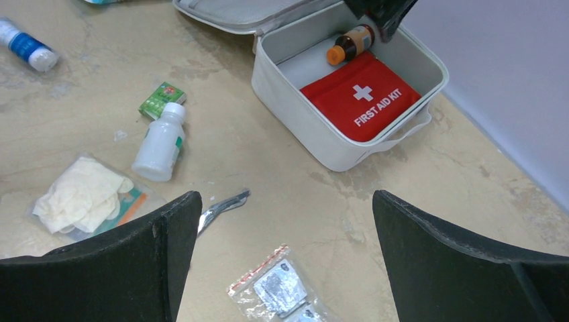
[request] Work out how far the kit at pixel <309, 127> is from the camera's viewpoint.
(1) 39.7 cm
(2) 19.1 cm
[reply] (1)
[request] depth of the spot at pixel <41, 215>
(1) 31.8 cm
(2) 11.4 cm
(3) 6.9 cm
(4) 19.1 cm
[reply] (1)
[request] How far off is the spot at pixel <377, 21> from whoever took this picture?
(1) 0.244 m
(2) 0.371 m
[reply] (2)
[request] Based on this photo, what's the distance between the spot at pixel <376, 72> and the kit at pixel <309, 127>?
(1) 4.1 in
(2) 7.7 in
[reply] (2)
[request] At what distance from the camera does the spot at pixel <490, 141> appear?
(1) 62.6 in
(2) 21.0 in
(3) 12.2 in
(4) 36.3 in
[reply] (2)
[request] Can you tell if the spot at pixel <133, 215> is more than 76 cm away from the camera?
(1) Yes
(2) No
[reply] (2)
